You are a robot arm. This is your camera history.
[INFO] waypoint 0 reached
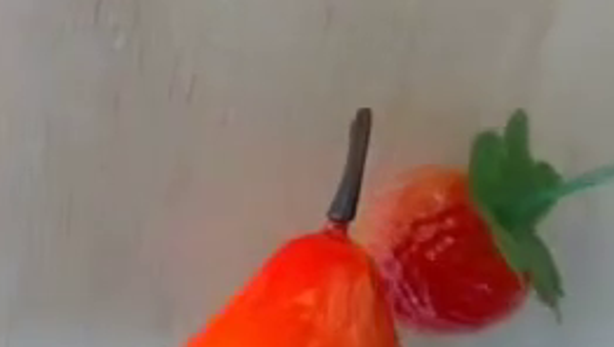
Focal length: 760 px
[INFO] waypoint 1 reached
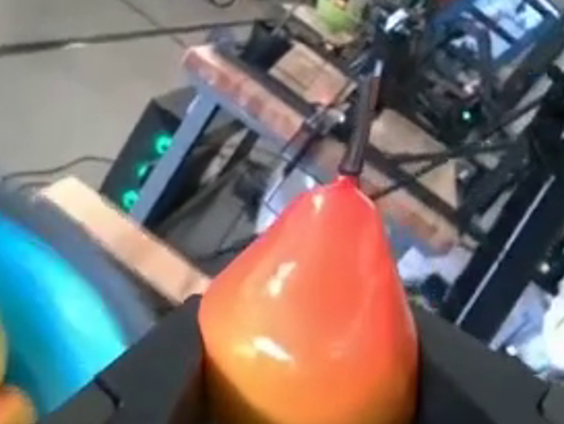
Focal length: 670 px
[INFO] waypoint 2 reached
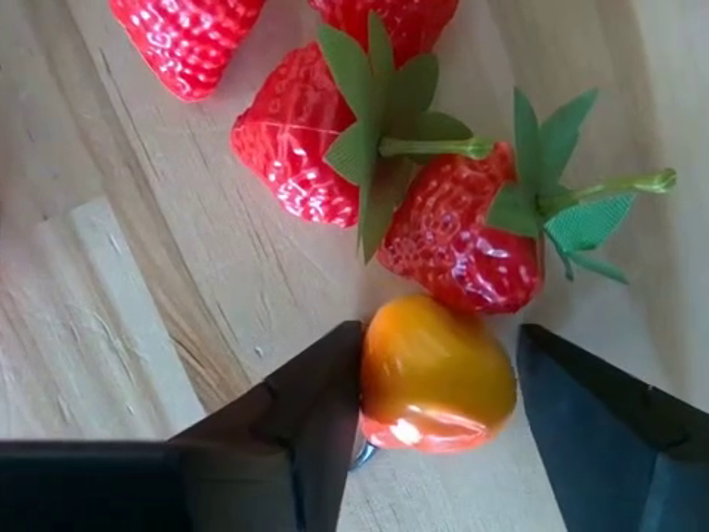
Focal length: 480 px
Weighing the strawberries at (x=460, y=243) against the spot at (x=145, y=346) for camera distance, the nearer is the strawberries at (x=460, y=243).
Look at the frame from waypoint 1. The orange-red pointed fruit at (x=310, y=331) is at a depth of 3.1 in.
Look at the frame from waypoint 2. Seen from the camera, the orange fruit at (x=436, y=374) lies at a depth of 3.4 in.
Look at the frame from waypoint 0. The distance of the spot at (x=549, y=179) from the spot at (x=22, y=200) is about 3.0 in.
